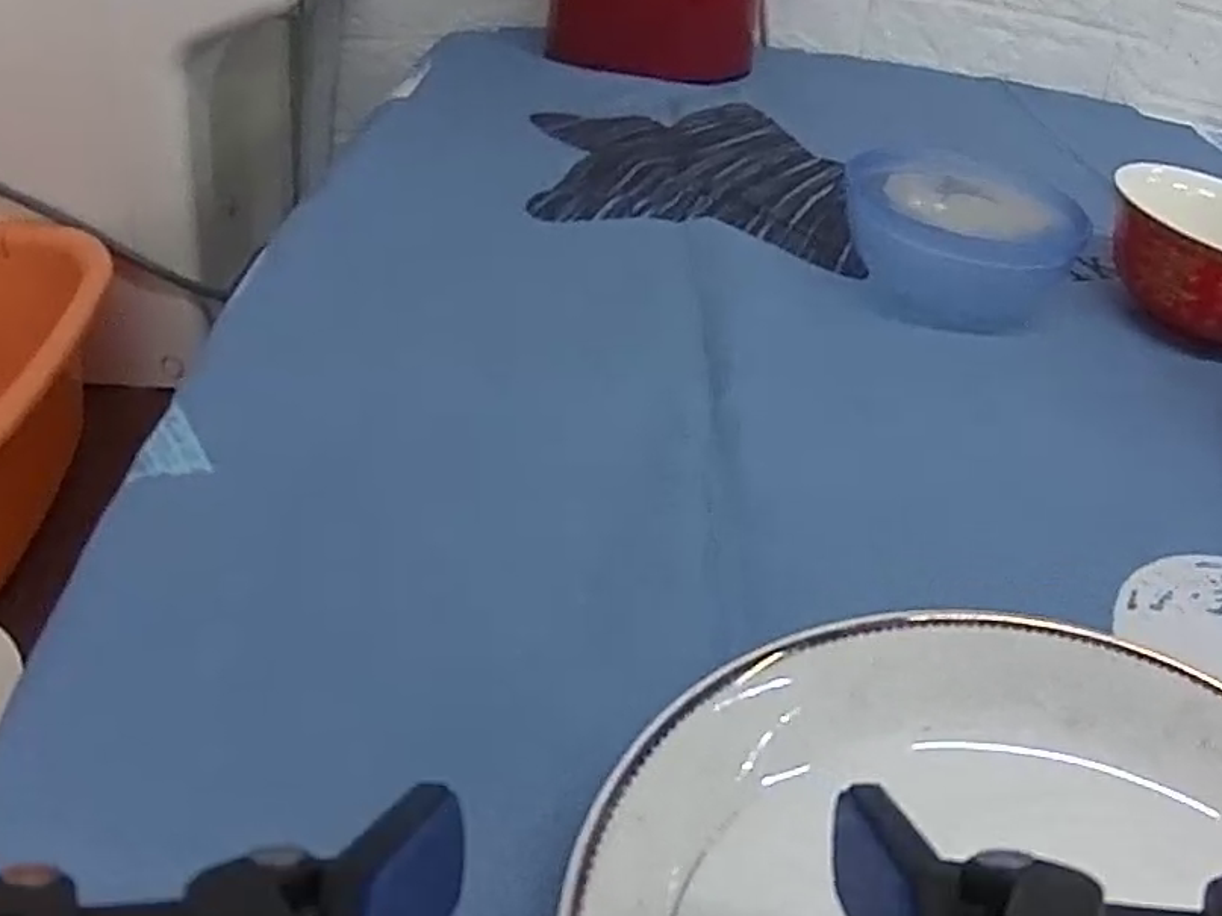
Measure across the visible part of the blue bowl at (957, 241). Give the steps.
Physical size ~ 8.7 cm
Edge pixels: (849, 218), (1069, 268)
Size in pixels = sqrt((1069 - 849)**2 + (268 - 218)**2) = 226 px
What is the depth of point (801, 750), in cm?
21.6
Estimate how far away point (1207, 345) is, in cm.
45.5
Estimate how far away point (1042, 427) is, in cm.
37.9
